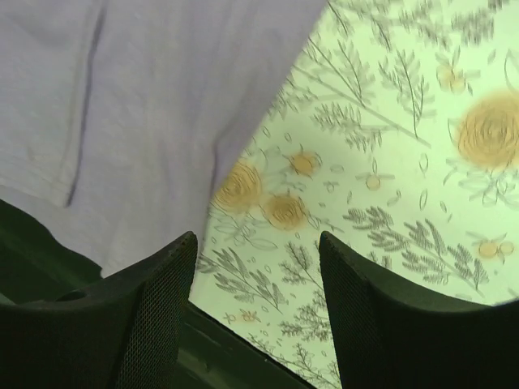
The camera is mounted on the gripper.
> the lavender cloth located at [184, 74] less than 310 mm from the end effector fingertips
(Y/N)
Y
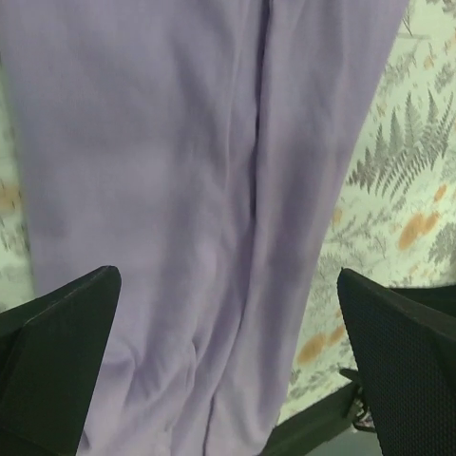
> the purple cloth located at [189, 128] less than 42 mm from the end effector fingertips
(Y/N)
N
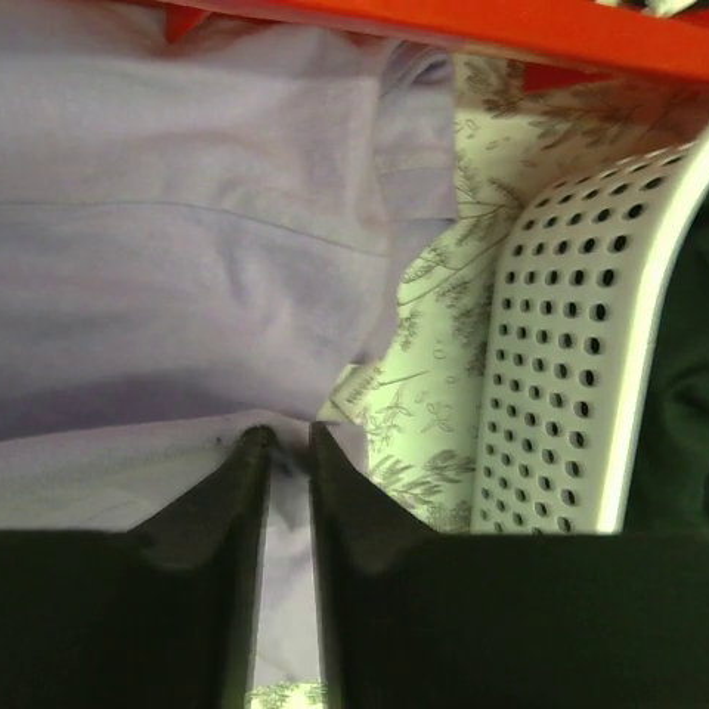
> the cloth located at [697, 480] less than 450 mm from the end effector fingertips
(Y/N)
Y
